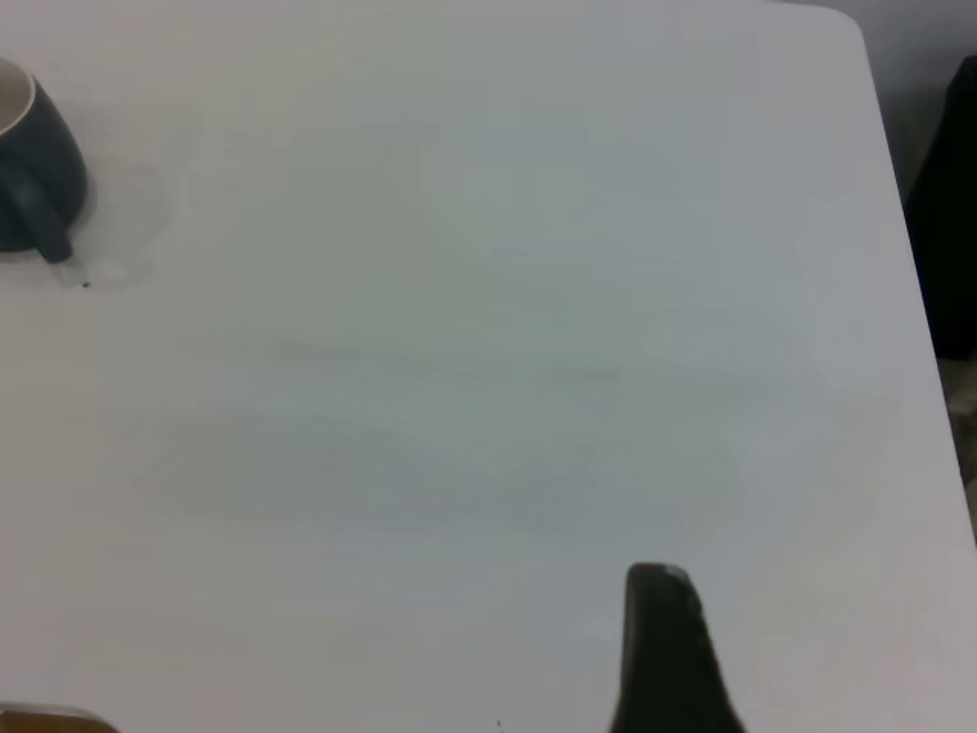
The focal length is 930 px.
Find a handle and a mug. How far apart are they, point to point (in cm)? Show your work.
Handle: pixel (41, 222), depth ≈ 52.3 cm
Mug: pixel (41, 167), depth ≈ 52.5 cm
Gap across the image ≈ 3.1 cm
Depth gap = 52.5 - 52.3 = 0.2 cm
Straight-line distance = sqrt(gap across the image^2 + depth gap^2) = sqrt(3.1^2 + 0.2^2) = 3.1 cm
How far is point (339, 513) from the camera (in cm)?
48.4
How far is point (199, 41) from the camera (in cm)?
66.3
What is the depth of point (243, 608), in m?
0.46
